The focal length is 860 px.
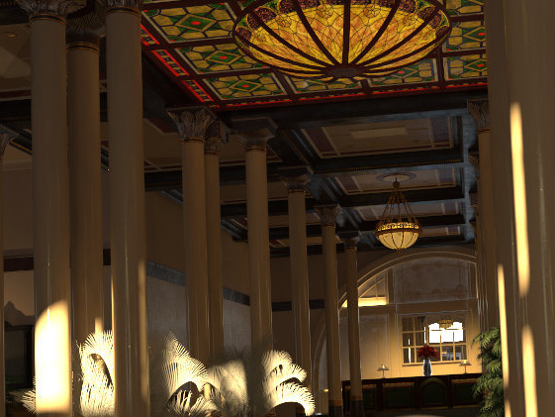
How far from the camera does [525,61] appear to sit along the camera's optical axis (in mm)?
5054

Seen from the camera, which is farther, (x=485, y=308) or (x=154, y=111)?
(x=485, y=308)

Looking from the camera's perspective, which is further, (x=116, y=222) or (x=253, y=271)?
(x=253, y=271)

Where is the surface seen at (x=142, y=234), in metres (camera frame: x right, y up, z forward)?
(-1.36, -0.28, 9.20)

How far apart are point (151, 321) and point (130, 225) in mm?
11139

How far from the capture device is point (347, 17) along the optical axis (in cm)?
1096

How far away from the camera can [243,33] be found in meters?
11.9

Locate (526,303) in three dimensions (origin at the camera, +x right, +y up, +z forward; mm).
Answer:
(1452, -541, 4836)

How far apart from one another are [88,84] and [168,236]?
11.3m

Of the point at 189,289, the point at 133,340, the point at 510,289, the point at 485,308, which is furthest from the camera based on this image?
the point at 485,308

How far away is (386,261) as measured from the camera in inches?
1188

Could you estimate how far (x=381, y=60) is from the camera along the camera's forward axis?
11.9 meters

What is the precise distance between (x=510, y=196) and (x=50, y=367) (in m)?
4.92

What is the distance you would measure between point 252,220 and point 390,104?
306cm

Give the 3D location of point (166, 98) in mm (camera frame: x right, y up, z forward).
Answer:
(-1699, 1673, 14136)

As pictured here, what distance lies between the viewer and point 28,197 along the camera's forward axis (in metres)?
18.8

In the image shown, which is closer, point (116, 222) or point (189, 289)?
point (116, 222)

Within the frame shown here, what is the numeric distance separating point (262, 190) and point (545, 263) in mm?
10206

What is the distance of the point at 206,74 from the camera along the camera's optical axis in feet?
45.3

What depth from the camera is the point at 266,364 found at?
1385cm

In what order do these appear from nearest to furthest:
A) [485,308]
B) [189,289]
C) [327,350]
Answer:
[189,289] < [485,308] < [327,350]

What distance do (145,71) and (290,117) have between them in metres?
2.99

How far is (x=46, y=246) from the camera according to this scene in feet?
30.4
